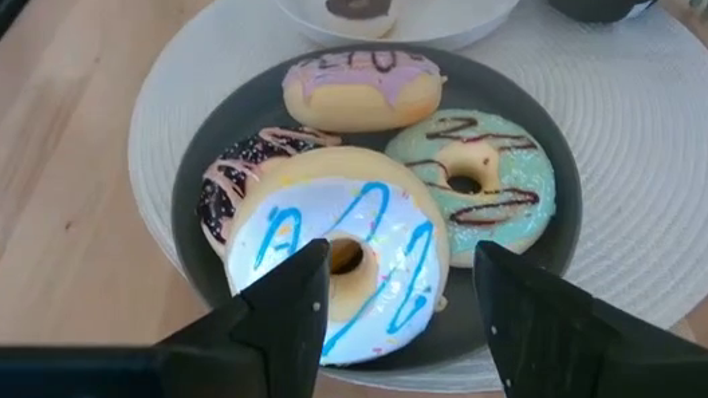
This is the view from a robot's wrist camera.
> Camera-to-pink donut range?
20.2 centimeters
> How far is the round woven mat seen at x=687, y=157 from me, looking through this camera?
23.3 centimeters
